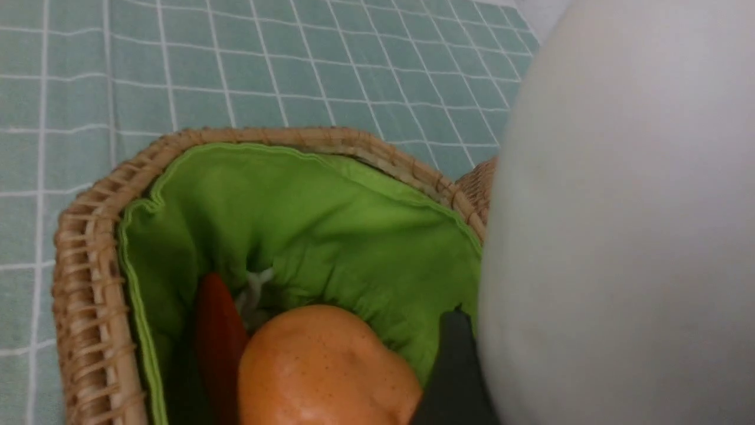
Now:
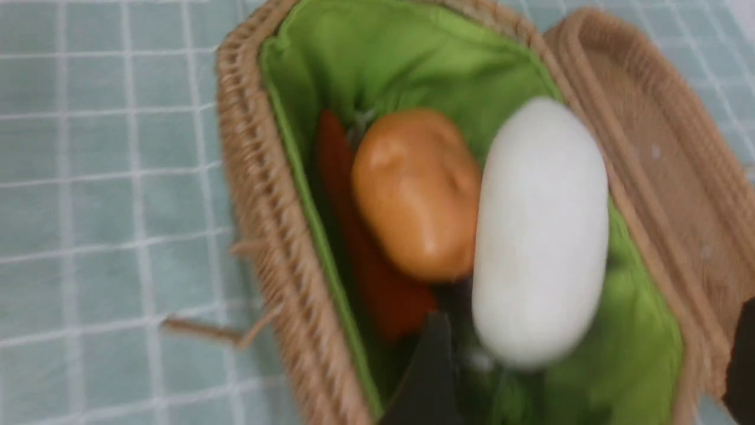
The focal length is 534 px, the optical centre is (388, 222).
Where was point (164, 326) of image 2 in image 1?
out of view
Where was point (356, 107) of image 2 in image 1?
[250, 265]
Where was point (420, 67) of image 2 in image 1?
[329, 222]
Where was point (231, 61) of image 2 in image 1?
[78, 231]
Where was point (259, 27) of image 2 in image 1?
[125, 186]
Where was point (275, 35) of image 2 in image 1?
[144, 196]
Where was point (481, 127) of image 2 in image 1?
[402, 289]
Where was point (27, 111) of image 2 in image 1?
out of view
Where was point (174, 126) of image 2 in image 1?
[5, 289]
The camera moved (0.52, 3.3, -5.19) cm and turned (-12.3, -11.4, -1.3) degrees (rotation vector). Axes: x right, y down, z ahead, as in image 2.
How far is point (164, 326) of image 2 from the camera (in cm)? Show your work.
In image 1: out of view, so can't triangulate
Depth ≈ 31.5 cm
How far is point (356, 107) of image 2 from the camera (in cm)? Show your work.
In image 1: (250, 265)
Lens distortion: small
Corrected for the turn = (250, 265) rotated by (12.3, 11.4, 1.3) degrees = (359, 148)
Parallax in y = 148 − 107 = 41 px
Pixels from centre = 148 − 222 = -74 px
Depth = (focal length × move down − pixels from centre × move ahead) / parallax = (534 × 3.3 − (-74) × (-5.19)) / 41 = (1762.2 − 384.06) / 41 = 1378.14 / 41 = 33.6 cm
